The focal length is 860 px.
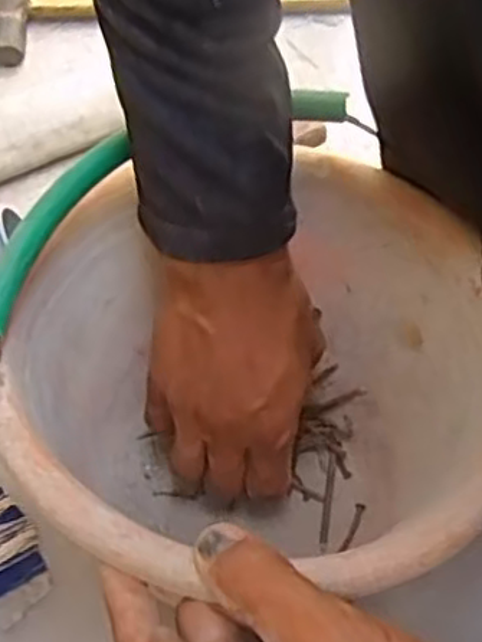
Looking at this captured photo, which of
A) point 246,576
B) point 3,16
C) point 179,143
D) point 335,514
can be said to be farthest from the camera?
point 3,16

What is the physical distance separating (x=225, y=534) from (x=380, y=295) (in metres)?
0.217

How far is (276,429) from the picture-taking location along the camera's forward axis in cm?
45.3

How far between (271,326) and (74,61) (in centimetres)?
33.2

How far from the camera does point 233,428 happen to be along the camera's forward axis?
0.455 metres

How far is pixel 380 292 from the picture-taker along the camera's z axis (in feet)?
1.628

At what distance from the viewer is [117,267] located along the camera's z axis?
18.87 inches

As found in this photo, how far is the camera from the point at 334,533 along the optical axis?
0.507 meters

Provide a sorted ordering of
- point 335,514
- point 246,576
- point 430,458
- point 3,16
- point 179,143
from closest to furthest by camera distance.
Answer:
point 246,576 < point 179,143 < point 430,458 < point 335,514 < point 3,16

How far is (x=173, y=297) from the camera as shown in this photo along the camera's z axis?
43.9 cm

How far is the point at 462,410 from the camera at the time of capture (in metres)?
0.432

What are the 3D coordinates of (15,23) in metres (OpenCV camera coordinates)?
(-0.168, -0.221, 0.639)

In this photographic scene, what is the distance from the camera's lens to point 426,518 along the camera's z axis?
34.4 cm

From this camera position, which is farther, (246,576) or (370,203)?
(370,203)

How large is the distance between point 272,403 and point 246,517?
99 mm

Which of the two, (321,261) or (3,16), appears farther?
(3,16)

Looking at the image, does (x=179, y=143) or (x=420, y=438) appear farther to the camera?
(x=420, y=438)

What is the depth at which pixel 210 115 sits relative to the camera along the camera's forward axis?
0.362m

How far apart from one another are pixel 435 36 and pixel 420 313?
0.478ft

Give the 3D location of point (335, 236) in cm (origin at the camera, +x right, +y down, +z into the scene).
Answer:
(5.4, -4.8, 51.5)

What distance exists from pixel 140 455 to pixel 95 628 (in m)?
0.107

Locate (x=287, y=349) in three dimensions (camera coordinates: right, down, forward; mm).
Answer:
(22, 14, 439)
